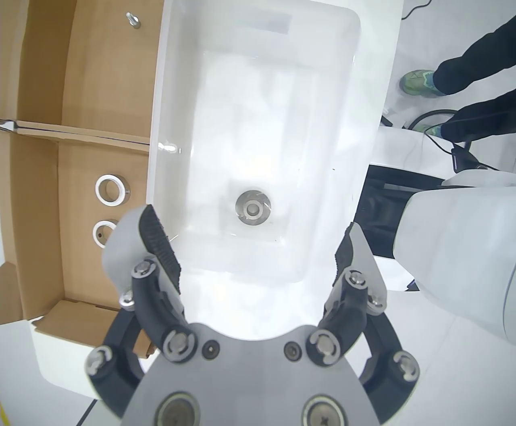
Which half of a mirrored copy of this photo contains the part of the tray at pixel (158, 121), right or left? right
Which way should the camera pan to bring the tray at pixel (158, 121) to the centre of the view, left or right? left
